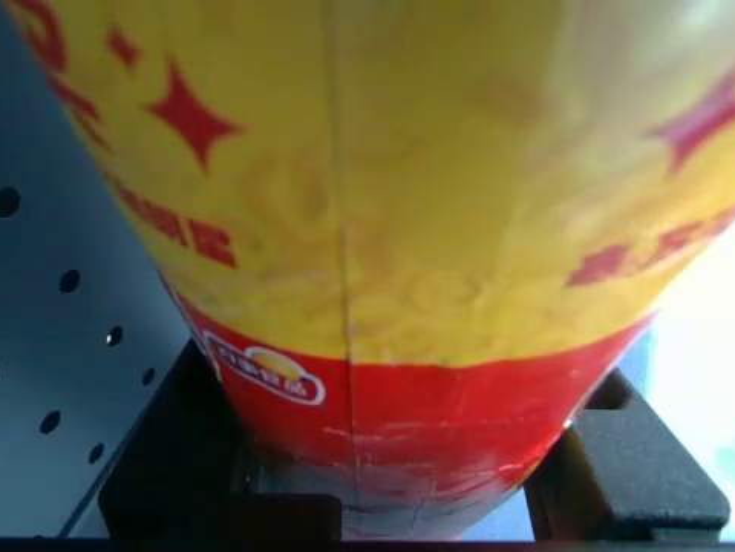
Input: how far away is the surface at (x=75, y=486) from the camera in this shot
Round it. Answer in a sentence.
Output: The surface at (x=75, y=486) appears at a camera distance of 0.13 metres.
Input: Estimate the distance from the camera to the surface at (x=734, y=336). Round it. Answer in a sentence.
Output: The camera is separated from the surface at (x=734, y=336) by 0.24 metres.
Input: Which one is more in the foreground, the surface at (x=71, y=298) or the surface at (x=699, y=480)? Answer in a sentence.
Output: For the surface at (x=71, y=298) versus the surface at (x=699, y=480), closer to the camera is the surface at (x=699, y=480).
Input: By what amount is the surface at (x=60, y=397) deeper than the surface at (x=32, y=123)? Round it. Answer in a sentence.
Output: The additional distance from the camera to the surface at (x=60, y=397), beyond the surface at (x=32, y=123), is 0.03 metres.
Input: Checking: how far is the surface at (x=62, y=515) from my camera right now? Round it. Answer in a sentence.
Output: The surface at (x=62, y=515) is at a depth of 0.13 metres.
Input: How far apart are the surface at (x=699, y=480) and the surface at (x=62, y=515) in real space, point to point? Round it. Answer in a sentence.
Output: The surface at (x=699, y=480) and the surface at (x=62, y=515) are 0.14 metres apart.
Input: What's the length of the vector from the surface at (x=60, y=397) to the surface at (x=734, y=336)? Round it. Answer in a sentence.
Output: The distance from the surface at (x=60, y=397) to the surface at (x=734, y=336) is 0.27 metres.
